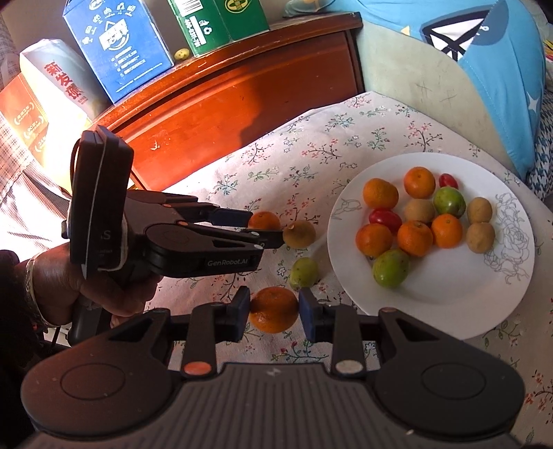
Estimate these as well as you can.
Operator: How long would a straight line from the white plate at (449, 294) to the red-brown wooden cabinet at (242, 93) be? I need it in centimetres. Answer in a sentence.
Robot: A string stretched from the white plate at (449, 294) to the red-brown wooden cabinet at (242, 93) would measure 38.1 cm.
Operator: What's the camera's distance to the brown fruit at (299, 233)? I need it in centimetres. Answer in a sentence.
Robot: The brown fruit at (299, 233) is at a depth of 23.6 cm.
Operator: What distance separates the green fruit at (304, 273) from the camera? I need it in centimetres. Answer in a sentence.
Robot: From the viewpoint of this photo, the green fruit at (304, 273) is 21.0 cm away.
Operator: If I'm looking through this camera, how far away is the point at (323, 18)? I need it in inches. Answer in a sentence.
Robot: Seen from the camera, the point at (323, 18) lies at a depth of 11.4 in.
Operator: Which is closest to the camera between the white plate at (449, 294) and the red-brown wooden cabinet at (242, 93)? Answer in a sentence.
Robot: Between the white plate at (449, 294) and the red-brown wooden cabinet at (242, 93), the one that comes first in depth is the white plate.
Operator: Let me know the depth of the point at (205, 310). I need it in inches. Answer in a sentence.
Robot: The camera is separated from the point at (205, 310) by 3.5 in.
